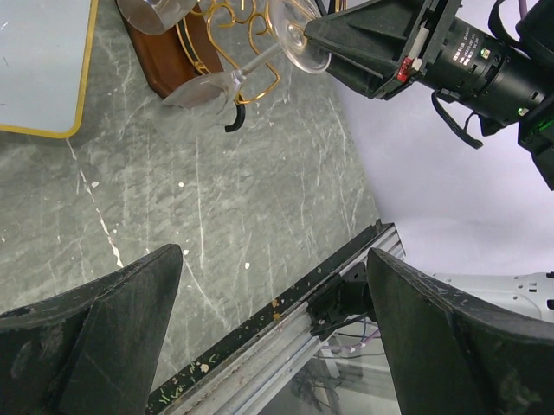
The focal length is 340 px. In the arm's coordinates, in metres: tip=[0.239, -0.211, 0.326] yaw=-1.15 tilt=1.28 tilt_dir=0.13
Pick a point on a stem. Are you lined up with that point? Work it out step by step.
Stem: at (247, 68)
Going straight down, the gripper lands at: (82, 285)
Error right in the image ≈ 0.052 m
Error up in the image ≈ 0.186 m
Image right, in the arm's axes = (cos(yaw), sin(yaw)) = (cos(-1.15), sin(-1.15)) = (0.408, -0.913)
Image up, in the arm's axes = (-sin(yaw), cos(yaw)) = (0.913, 0.408)
Move = error right × image right + error up × image up = 0.052 × (0.408, -0.913) + 0.186 × (0.913, 0.408) = (0.191, 0.028) m
New position = tip + move = (0.239, -0.211) + (0.191, 0.028) = (0.430, -0.183) m
Distance to move = √(0.191² + 0.028²) = 0.193 m
Lined up (within 0.02 m)? 0.193 ≥ 0.02, so no
